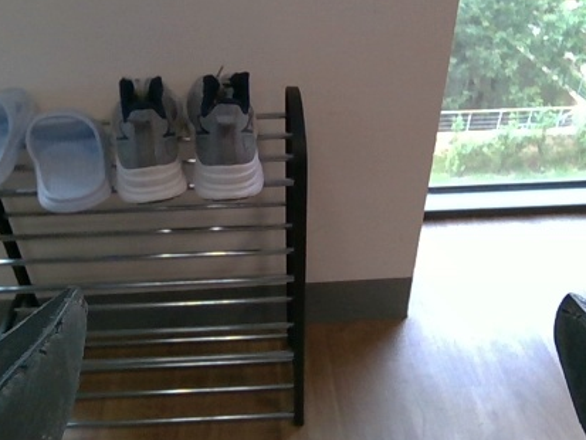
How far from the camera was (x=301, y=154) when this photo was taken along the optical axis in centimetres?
65.7

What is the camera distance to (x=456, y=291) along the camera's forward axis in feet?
3.983

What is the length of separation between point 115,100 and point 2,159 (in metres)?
0.175

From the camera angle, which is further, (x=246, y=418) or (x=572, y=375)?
(x=246, y=418)

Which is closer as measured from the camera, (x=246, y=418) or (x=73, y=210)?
(x=73, y=210)

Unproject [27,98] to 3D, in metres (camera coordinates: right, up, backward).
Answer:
(-0.361, 0.165, -0.746)

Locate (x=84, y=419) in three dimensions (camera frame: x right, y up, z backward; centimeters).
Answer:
(-34.2, -32.6, -93.4)

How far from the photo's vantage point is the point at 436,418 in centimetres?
98.2

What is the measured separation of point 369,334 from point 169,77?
0.637 metres

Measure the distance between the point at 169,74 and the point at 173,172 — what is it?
0.150 m

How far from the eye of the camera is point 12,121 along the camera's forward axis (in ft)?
2.297

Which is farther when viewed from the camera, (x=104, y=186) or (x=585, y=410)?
(x=104, y=186)

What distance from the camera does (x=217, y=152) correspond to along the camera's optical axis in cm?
67.9

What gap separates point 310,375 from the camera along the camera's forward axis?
3.410 feet

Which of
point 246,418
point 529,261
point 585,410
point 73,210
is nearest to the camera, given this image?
point 585,410

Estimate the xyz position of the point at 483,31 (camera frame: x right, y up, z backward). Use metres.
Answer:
(0.426, 0.422, -1.250)

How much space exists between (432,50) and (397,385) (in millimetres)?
585

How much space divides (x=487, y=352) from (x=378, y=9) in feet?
2.248

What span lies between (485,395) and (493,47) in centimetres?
75.6

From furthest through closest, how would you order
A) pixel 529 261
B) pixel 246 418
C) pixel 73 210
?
1. pixel 529 261
2. pixel 246 418
3. pixel 73 210

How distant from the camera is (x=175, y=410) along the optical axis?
0.960 meters

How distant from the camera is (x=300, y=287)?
80.7 cm

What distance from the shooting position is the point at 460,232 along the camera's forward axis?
137.6 cm
